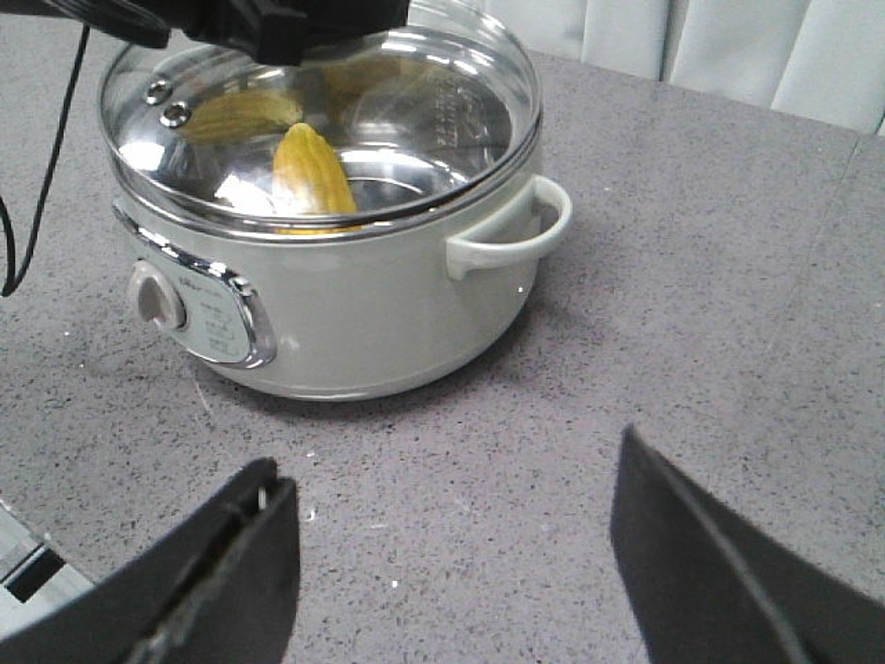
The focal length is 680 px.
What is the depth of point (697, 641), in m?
0.083
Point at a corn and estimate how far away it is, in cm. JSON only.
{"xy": [311, 186], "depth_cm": 40.3}
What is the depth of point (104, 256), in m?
0.511
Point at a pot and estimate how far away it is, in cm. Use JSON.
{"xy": [306, 300], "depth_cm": 32.3}
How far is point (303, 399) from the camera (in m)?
0.376
